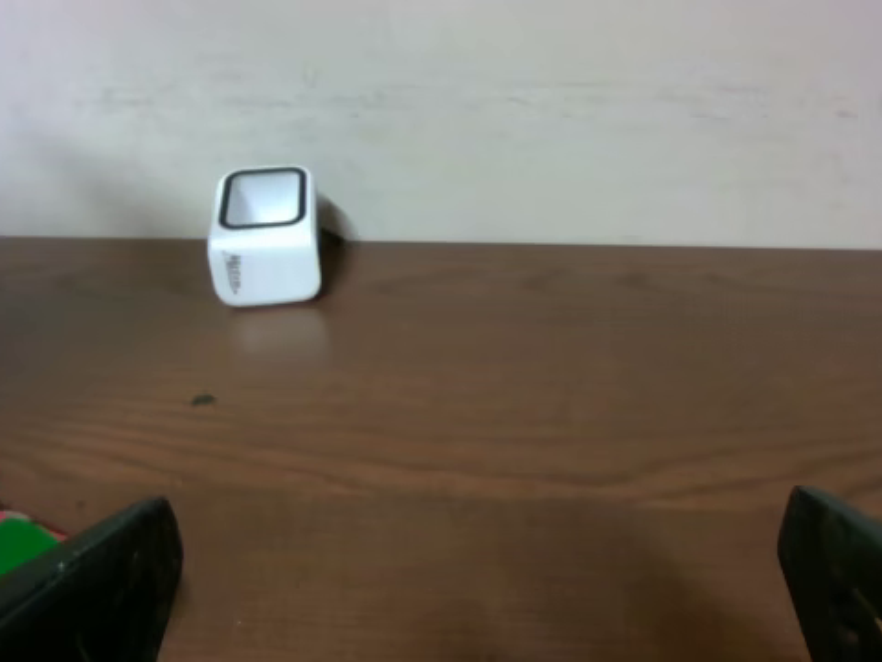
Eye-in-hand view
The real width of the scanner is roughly 9 cm.
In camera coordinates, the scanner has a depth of 49 cm.
